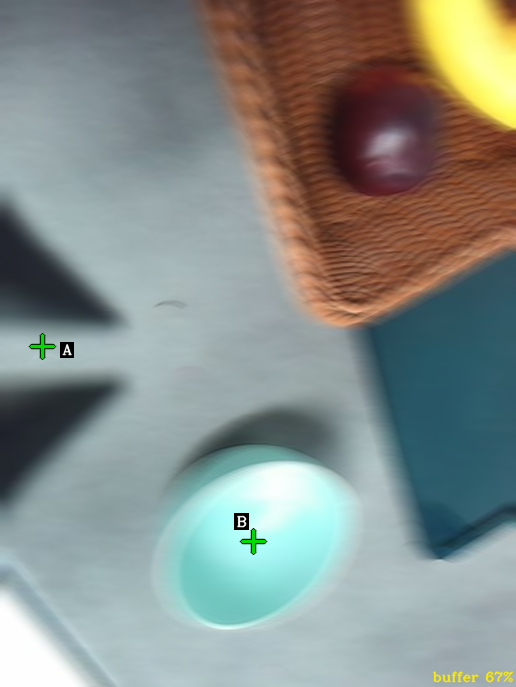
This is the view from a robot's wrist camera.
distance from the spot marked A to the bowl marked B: 0.204 m
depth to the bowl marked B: 0.437 m
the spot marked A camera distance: 0.336 m
